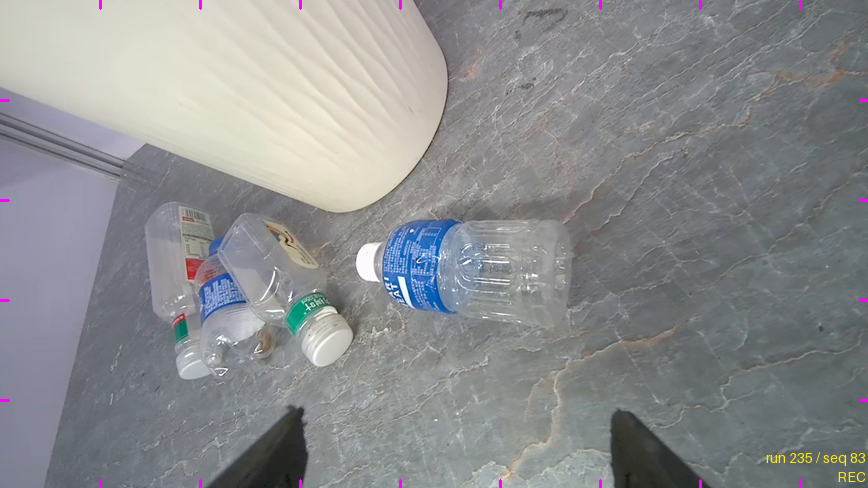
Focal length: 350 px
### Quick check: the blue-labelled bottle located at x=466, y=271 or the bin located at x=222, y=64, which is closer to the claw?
The blue-labelled bottle.

